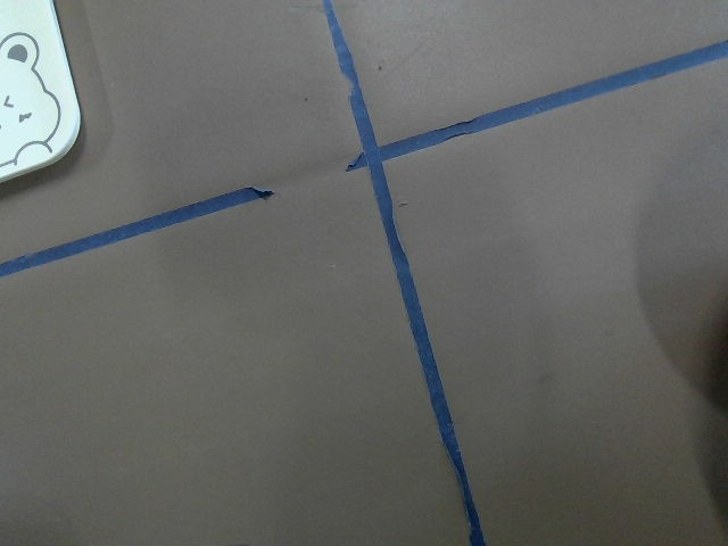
**Question:** the depth at pixel (x=559, y=347) (m)? Digits only.
**Answer:** 0.335

**Question:** the depth at pixel (x=507, y=71) (m)? Digits only.
**Answer:** 0.349

**Question:** the depth at pixel (x=568, y=205) (m)? Digits only.
**Answer:** 0.339

